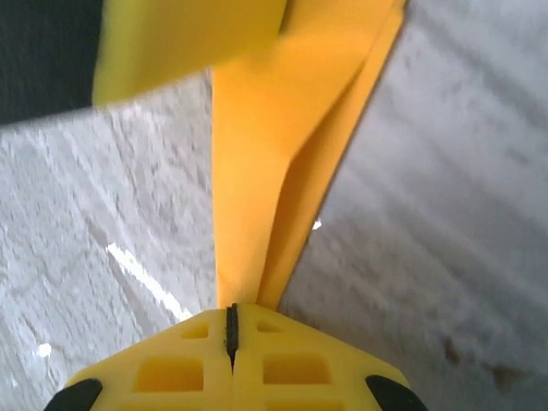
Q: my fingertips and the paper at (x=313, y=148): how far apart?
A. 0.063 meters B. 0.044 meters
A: B.
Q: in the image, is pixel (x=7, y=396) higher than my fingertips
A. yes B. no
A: B.
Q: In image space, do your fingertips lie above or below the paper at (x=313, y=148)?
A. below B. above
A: A.
